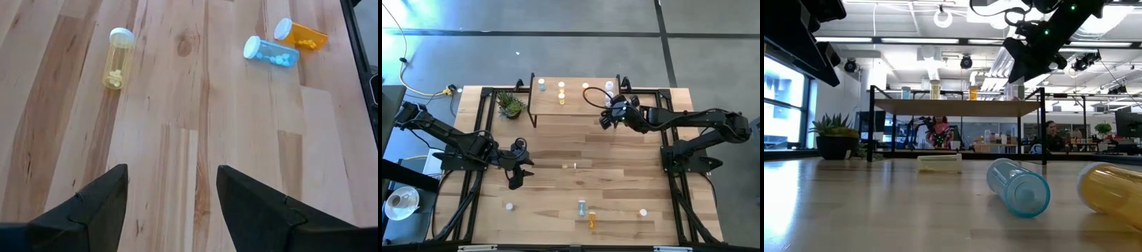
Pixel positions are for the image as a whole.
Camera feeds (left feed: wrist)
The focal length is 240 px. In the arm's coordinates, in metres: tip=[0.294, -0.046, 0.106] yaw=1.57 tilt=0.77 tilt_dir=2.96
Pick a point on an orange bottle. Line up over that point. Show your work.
Orange bottle: at (301, 33)
Where the gripper would land: (144, 207)
Offset right in the image ≈ 0.203 m
Offset up in the image ≈ 0.220 m
Image right, in the arm's axes = (cos(yaw), sin(yaw)) = (cos(1.57), sin(1.57)) = (0.001, 1.000)
Image up, in the arm's axes = (-sin(yaw), cos(yaw)) = (-1.000, 0.001)
Move = offset right · image right + offset up · image up = 0.203 · (0.001, 1.000) + 0.220 · (-1.000, 0.001) = (-0.220, 0.203) m
Target = tip + move = (0.294, -0.046) + (-0.220, 0.203) = (0.074, 0.157) m
Length of the move = √((-0.220)² + 0.203²) = 0.299 m
Lined up before the move (within 0.02 m)? 0.299 ≥ 0.02, so no
